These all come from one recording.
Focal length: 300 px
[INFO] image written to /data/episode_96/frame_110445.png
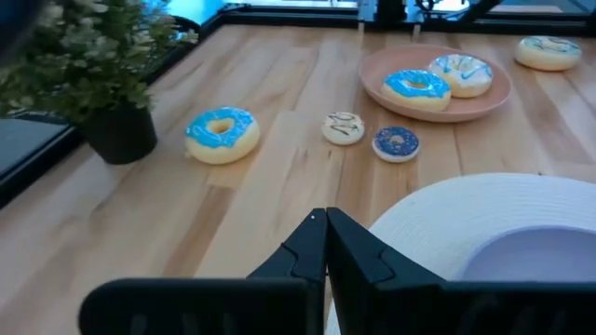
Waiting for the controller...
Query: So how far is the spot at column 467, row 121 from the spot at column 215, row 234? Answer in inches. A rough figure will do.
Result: 13
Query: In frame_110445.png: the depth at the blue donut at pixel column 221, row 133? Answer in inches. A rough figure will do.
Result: 13
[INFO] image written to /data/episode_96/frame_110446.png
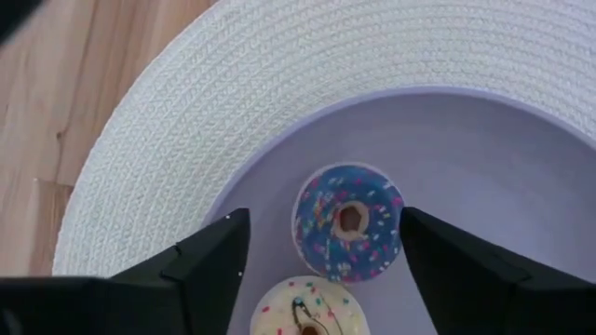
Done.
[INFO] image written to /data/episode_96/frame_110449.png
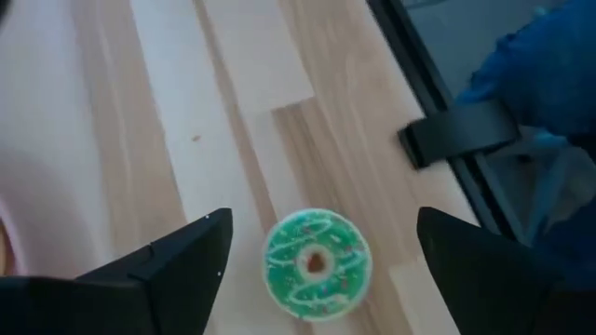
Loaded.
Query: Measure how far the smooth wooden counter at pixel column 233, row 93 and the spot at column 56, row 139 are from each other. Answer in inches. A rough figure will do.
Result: 4
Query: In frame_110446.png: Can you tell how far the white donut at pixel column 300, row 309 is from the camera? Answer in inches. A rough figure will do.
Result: 5
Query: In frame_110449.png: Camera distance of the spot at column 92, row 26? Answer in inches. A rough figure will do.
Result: 7
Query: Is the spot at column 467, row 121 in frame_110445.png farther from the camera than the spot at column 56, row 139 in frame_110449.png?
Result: yes
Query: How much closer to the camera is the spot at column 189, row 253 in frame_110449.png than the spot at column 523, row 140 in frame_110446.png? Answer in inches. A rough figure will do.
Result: 2
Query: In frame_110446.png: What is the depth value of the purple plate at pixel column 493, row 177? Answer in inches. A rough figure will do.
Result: 5
